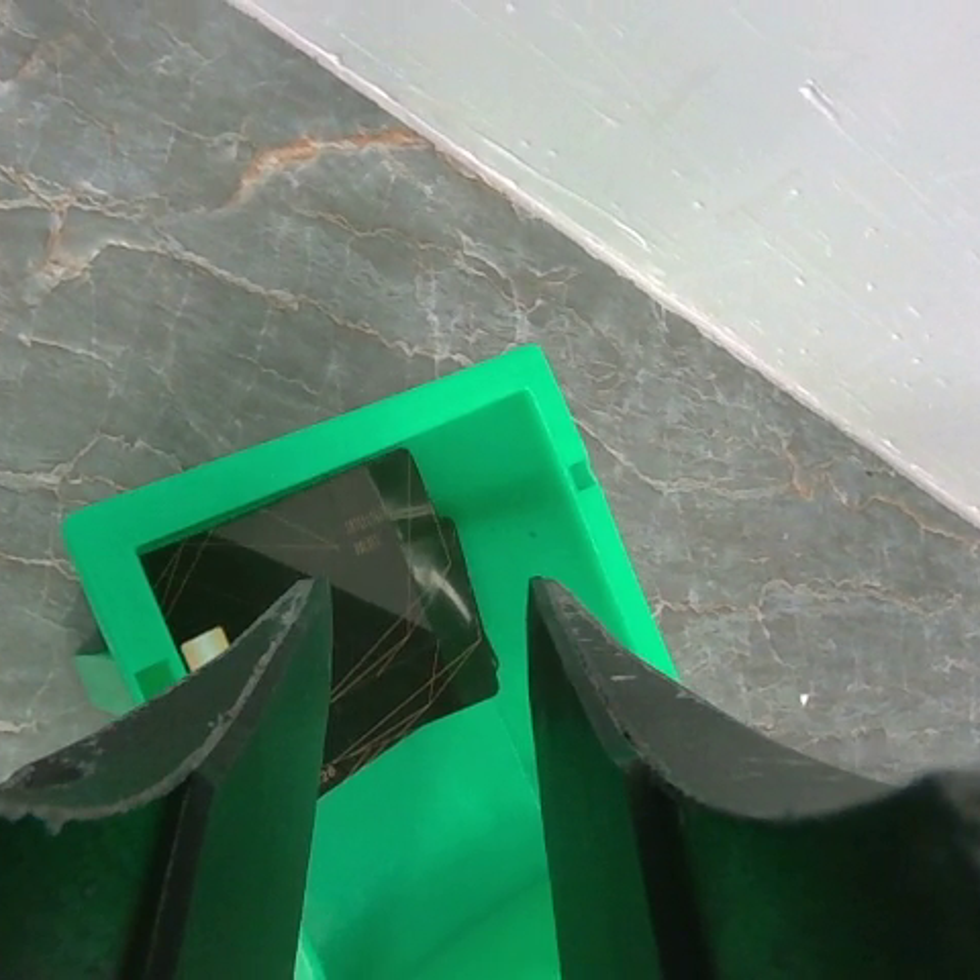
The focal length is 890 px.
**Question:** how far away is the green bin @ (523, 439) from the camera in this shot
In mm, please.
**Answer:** 221 millimetres

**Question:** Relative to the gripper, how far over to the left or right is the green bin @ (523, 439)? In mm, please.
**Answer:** 23 millimetres to the right

